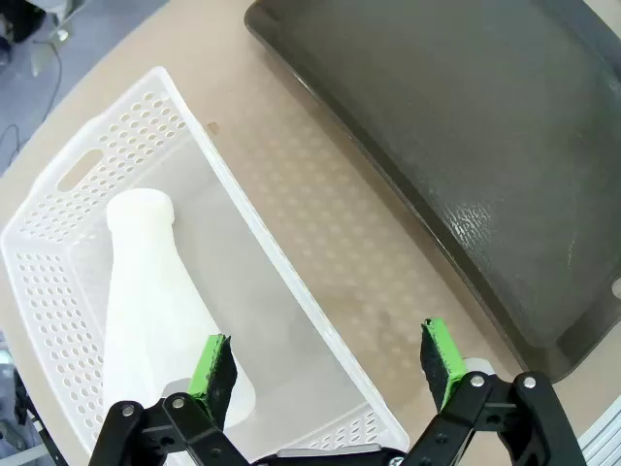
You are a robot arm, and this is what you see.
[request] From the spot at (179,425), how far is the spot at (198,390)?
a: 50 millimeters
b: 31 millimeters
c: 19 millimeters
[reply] c
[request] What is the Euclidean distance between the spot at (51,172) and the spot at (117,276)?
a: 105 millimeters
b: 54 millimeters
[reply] a
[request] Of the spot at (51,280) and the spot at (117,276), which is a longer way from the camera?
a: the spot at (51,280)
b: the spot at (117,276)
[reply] a
